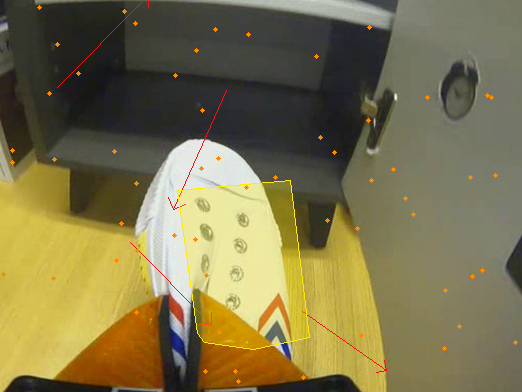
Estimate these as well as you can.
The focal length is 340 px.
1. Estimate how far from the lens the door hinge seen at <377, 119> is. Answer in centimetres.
27.2
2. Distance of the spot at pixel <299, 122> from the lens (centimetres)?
42.6
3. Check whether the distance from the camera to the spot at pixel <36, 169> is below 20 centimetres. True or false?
False.
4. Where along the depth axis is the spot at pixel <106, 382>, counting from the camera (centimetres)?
7.8
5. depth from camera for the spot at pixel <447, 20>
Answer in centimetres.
16.9
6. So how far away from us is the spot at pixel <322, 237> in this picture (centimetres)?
41.1
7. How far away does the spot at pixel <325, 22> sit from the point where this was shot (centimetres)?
44.1
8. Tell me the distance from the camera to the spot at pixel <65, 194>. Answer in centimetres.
39.6
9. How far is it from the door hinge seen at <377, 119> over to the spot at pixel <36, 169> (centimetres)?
45.6
